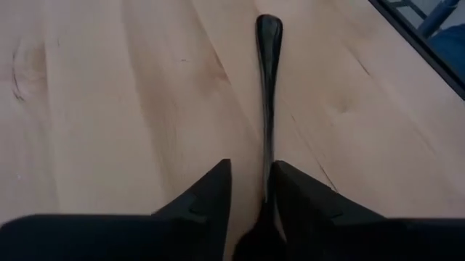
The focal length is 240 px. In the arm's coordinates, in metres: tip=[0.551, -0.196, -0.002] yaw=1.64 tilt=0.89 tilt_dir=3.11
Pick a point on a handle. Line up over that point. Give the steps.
Handle: at (269, 28)
Where the gripper would land: (255, 173)
Offset right in the image ≈ 0.007 m
Offset up in the image ≈ 0.079 m
Image right, in the arm's axes = (cos(yaw), sin(yaw)) = (cos(1.64), sin(1.64)) = (-0.069, 0.998)
Image up, in the arm's axes = (-sin(yaw), cos(yaw)) = (-0.998, -0.069)
Move = offset right × image right + offset up × image up = 0.007 × (-0.069, 0.998) + 0.079 × (-0.998, -0.069) = (-0.079, 0.002) m
Target = tip + move = (0.551, -0.196) + (-0.079, 0.002) = (0.472, -0.194) m
Distance to move = √((-0.079)² + 0.002²) = 0.079 m
Lined up before the move (within 0.02 m)? 0.079 ≥ 0.02, so no
